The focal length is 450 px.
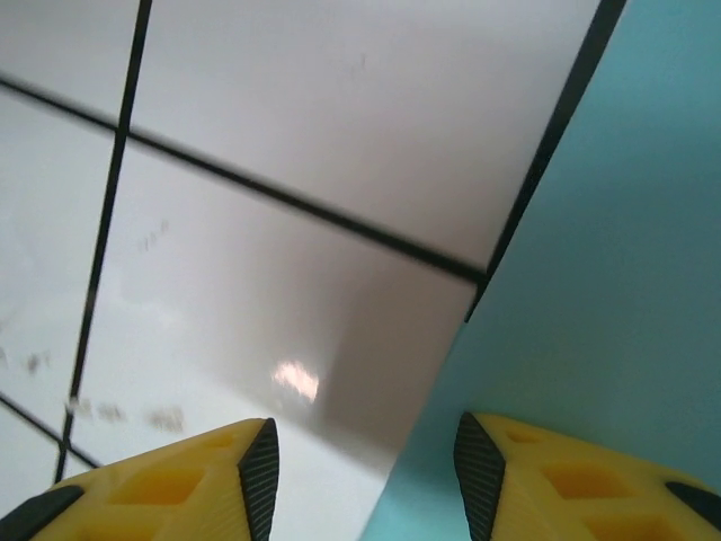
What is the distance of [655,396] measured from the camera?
7.9cm

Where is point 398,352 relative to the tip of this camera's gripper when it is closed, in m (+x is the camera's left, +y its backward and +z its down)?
(-0.006, -0.003, -0.018)

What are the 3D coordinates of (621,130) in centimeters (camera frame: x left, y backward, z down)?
(-4.5, -7.5, -2.5)

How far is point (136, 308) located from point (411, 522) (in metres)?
0.089

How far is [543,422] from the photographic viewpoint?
87mm

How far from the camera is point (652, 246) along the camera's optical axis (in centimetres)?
7.6

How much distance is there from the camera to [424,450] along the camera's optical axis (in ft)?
0.317

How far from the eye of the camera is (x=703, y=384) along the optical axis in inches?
3.00

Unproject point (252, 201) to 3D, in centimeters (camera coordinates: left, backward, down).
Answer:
(2.5, -10.4, -1.7)

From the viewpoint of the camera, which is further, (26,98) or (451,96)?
(26,98)

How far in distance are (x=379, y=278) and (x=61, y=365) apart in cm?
10.8

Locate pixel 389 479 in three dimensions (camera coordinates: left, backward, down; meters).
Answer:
(-0.007, -0.101, 0.046)

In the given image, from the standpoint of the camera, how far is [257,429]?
0.083m

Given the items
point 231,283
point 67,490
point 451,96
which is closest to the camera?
point 67,490

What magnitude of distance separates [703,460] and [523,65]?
77 mm

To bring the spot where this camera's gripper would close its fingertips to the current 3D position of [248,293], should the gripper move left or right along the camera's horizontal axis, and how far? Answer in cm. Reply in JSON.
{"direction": "left", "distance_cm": 2.9}

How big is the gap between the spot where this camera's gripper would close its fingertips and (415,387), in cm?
1.4

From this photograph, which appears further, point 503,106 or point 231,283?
point 231,283

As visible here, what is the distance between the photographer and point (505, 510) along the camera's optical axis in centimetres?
7.0

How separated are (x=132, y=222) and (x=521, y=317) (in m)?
0.100

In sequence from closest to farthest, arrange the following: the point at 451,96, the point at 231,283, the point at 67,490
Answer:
the point at 67,490
the point at 451,96
the point at 231,283

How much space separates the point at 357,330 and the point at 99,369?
84 mm

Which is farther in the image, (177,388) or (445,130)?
(177,388)

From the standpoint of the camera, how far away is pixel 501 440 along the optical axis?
76 mm

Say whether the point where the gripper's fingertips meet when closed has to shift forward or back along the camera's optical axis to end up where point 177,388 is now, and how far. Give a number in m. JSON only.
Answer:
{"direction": "forward", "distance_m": 0.027}

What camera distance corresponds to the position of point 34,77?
4.86 inches

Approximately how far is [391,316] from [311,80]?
53mm
